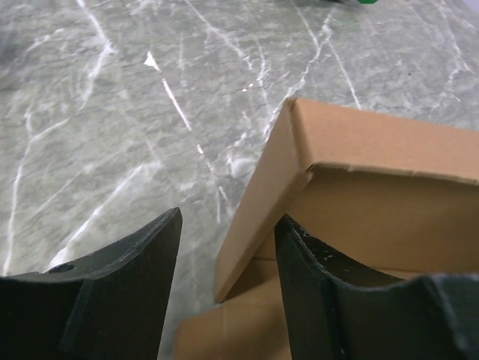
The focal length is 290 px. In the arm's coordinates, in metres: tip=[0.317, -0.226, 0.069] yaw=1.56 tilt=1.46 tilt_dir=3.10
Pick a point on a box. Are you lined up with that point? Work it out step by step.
Box: at (343, 155)
Where the gripper would land if lowered straight down: (226, 216)
Gap right in the picture ≈ 0.017 m
Gap up in the picture ≈ -0.016 m (as if seen from straight overhead; perspective puts the point's pixel above the landing spot)
Picture right, in the arm's axes = (cos(yaw), sin(yaw)) = (cos(1.56), sin(1.56)) = (0.011, 1.000)
Picture up, in the arm's axes = (-sin(yaw), cos(yaw)) = (-1.000, 0.011)
Move = gap right * picture right + gap up * picture up = 0.017 * (0.011, 1.000) + (-0.016) * (-1.000, 0.011) = (0.016, 0.017) m
New position = tip + move = (0.317, -0.226) + (0.016, 0.017) = (0.333, -0.209) m
Distance to move = sqrt(0.016^2 + 0.017^2) = 0.023 m
Lined up (within 0.02 m)? 0.023 >= 0.02, so no
